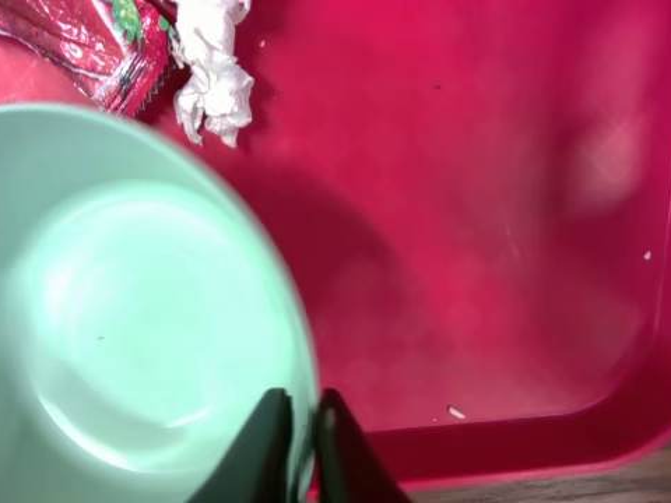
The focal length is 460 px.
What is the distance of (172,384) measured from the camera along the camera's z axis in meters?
0.132

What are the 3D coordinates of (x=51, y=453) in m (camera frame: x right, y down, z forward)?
(-0.084, 0.060, 0.127)

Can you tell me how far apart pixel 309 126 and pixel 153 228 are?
2.26 inches

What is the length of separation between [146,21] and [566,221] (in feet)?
0.482

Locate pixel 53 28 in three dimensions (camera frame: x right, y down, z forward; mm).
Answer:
(-78, -62, 121)

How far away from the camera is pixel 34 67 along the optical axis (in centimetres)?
13.0

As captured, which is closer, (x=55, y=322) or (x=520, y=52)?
(x=55, y=322)

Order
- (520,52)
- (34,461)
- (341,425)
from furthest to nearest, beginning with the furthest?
(520,52) → (34,461) → (341,425)

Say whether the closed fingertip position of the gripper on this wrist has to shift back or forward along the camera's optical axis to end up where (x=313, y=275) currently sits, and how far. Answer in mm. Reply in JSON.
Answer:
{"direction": "forward", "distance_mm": 57}

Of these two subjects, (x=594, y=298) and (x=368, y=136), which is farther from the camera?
(x=594, y=298)

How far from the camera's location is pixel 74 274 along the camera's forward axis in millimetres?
126

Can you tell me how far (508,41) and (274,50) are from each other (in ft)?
0.244

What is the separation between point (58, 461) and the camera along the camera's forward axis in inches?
5.01

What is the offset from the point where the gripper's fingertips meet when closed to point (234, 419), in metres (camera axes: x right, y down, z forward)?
(-0.023, 0.016, 0.036)

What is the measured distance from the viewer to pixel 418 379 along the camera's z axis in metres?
0.164

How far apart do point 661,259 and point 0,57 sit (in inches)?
8.98

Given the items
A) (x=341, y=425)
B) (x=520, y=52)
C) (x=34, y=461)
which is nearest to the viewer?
(x=341, y=425)

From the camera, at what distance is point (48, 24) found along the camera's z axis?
12.0 cm

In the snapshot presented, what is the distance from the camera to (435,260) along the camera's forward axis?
15.7cm

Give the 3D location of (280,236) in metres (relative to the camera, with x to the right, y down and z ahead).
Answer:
(-0.018, -0.005, 0.148)

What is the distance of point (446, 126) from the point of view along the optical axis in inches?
5.88

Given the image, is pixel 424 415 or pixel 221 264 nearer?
pixel 221 264

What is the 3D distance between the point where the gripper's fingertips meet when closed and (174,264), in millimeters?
59

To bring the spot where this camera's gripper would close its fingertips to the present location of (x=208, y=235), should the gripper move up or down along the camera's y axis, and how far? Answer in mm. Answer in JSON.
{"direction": "up", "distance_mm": 38}

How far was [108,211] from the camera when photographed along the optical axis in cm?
12.3

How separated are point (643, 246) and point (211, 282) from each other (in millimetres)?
150
